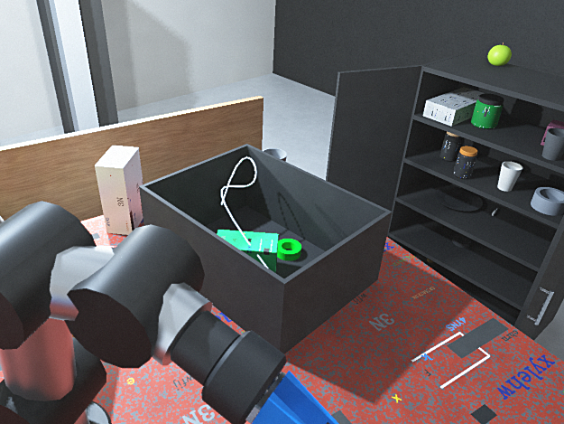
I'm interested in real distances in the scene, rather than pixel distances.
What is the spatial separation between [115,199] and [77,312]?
2.075ft

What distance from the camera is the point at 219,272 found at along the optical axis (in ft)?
2.851

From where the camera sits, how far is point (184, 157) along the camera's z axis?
1397 millimetres

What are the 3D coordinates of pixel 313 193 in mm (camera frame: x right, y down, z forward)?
(67, -39, 1051)

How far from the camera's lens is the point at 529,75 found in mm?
1672

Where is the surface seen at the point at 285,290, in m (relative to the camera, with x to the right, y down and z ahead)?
(0.005, 0.122, 0.755)

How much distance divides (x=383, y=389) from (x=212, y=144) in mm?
882

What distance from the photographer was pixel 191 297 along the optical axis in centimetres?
47.9

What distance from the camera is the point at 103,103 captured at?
2.114 meters

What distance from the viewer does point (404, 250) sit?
1.116 metres

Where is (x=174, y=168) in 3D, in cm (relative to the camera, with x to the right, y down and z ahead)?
(-31.1, -12.5, 139.5)

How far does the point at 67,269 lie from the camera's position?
1.497ft

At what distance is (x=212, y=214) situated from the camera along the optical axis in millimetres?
1154

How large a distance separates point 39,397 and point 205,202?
63.1cm

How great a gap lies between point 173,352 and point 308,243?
0.673 meters

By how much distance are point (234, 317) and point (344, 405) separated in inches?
9.86

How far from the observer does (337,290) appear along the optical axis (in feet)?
2.946
